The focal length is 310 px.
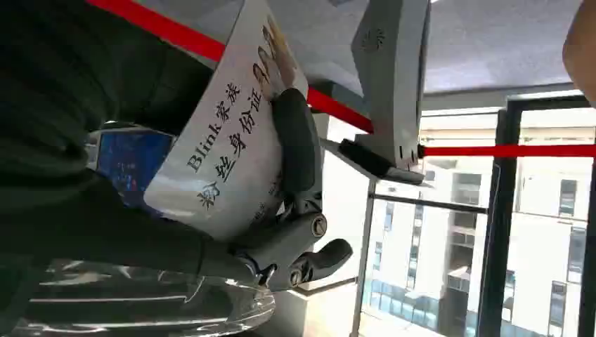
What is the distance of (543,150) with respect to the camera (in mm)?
1061

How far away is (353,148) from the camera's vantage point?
41.32 inches

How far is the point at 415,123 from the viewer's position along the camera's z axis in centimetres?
116.8

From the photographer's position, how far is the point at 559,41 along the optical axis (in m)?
1.794

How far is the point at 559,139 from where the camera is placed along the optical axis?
2.530 metres
